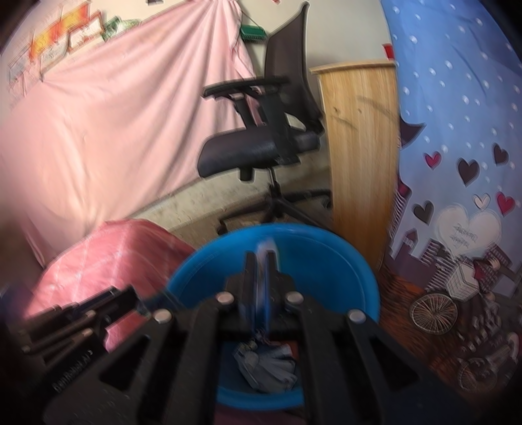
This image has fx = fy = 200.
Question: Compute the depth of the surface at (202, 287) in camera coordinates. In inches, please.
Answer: 11.1 inches

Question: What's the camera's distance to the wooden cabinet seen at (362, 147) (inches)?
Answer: 18.9 inches

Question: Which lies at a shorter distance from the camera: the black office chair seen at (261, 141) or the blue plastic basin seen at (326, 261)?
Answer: The blue plastic basin

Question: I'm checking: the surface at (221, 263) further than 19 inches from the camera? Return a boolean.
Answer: False

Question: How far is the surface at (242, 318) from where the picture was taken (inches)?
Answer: 2.8 inches

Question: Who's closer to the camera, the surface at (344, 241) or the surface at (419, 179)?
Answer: The surface at (419, 179)

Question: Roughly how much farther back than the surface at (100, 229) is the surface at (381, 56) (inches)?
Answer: 35.5 inches

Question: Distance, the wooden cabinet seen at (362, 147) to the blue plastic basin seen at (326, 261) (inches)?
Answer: 14.6 inches

